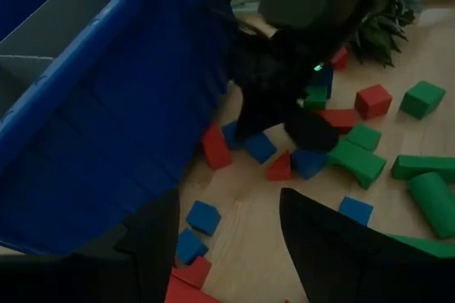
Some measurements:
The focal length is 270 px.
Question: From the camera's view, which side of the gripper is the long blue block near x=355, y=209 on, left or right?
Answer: right

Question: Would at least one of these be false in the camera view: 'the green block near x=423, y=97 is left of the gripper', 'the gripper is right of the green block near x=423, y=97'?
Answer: yes

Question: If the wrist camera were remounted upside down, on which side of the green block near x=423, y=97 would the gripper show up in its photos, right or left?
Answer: right

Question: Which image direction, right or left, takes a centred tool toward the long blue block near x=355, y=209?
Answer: right

